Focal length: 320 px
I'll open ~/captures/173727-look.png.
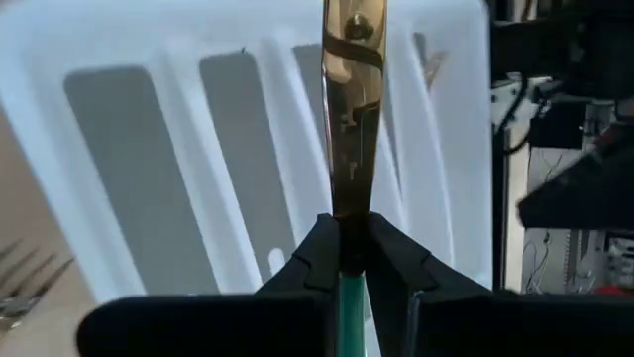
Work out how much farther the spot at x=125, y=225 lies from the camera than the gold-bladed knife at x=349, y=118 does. Depth difference is 6.9 cm.
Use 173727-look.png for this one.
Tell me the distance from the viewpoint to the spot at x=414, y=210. It's 27.1 cm away.
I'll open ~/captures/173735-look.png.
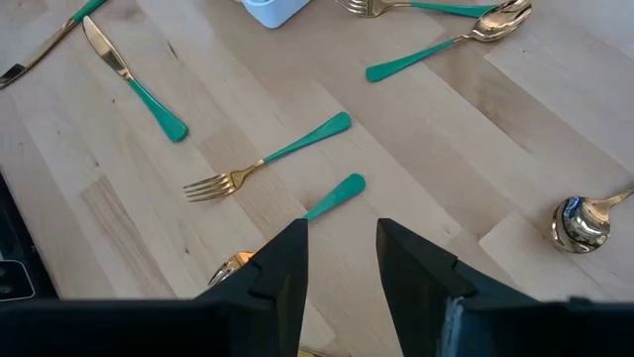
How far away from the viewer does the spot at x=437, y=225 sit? Its depth is about 28.8 cm.
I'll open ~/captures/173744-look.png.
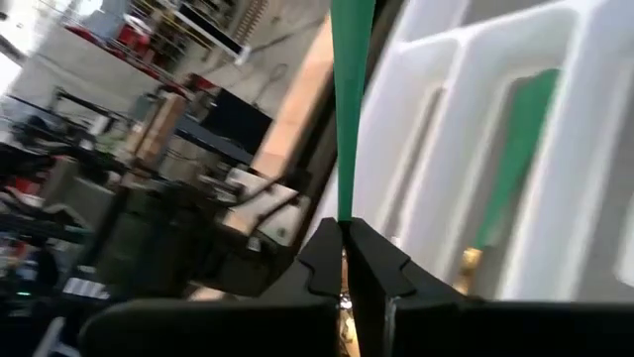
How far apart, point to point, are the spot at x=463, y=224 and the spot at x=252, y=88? 331.8 cm or so.
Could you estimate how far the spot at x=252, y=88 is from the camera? Roughly 329.0 cm from the viewpoint.
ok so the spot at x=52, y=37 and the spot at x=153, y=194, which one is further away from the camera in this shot The spot at x=52, y=37 sits farther back.
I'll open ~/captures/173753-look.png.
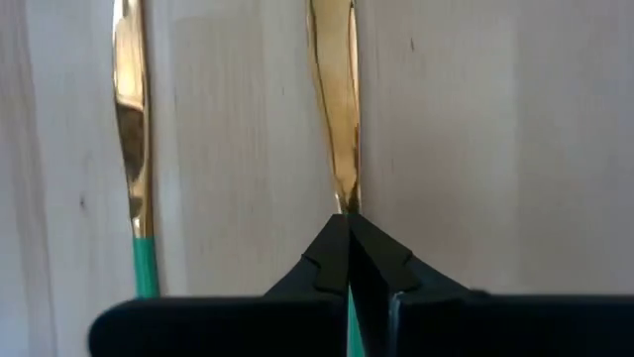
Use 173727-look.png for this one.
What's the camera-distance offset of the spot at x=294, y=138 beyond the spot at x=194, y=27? Around 4.3 cm, I think.
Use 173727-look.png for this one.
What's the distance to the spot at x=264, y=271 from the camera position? The spot at x=264, y=271 sits about 20.7 cm away.
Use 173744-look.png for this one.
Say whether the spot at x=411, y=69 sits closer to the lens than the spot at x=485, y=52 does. No.
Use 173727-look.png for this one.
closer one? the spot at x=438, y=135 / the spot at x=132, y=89 That's the spot at x=132, y=89.
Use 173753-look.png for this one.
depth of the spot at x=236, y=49 That's 13.7 cm.
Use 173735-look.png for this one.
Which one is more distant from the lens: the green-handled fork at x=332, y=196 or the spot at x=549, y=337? The green-handled fork at x=332, y=196 is further away.
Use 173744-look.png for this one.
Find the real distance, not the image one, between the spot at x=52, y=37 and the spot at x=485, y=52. It's about 389.3 cm.
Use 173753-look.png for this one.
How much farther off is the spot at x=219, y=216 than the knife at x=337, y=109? About 2.2 cm.
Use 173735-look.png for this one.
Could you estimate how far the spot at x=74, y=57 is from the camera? Approximately 41.3 cm.
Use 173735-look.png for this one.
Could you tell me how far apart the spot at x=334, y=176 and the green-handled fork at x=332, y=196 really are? roughly 2.1 cm
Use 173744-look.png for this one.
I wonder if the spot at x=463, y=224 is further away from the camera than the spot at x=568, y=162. Yes.
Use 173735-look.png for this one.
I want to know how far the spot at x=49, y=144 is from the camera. I'd estimate 37.8 cm.
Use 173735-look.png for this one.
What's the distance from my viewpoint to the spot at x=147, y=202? Roughly 33.7 cm from the viewpoint.
